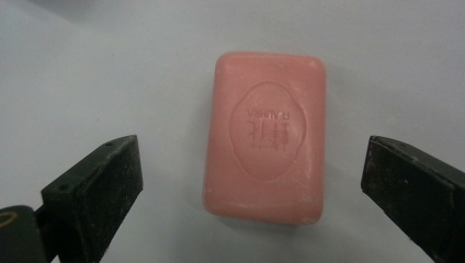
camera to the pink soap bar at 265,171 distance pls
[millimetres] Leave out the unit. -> 100
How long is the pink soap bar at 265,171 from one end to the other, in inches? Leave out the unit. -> 3
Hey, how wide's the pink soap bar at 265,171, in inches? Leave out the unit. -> 2
